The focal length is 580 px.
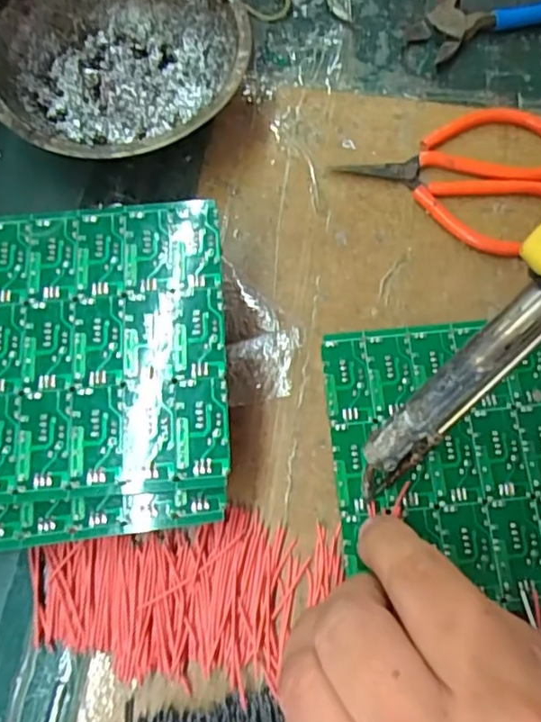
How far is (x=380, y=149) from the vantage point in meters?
0.29

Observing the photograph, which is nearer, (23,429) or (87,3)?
(23,429)

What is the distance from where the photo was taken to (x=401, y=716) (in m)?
0.15

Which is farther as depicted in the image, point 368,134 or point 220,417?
point 368,134

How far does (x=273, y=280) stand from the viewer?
276mm

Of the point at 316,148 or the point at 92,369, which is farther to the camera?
the point at 316,148

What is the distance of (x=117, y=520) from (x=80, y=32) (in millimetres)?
260

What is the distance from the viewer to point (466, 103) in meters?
0.30

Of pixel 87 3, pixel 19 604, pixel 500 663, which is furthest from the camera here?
pixel 87 3

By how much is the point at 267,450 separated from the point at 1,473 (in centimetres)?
10.3

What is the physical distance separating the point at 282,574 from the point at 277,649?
2.7 centimetres

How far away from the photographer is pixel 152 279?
234 mm

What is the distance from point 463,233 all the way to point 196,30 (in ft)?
0.60

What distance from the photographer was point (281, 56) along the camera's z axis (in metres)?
0.32

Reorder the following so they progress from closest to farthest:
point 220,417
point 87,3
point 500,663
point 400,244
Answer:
point 500,663
point 220,417
point 400,244
point 87,3

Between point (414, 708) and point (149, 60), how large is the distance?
31.0 centimetres

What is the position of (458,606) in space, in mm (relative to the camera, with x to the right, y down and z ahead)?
(52, 68, 163)

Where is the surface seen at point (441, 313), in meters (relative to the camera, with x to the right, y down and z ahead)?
(0.081, -0.022, 0.268)

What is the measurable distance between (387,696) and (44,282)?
188 millimetres

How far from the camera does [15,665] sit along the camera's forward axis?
239 mm

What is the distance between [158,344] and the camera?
228 mm

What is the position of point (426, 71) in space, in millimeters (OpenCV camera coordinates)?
(86, -160, 307)

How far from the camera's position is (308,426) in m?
0.26
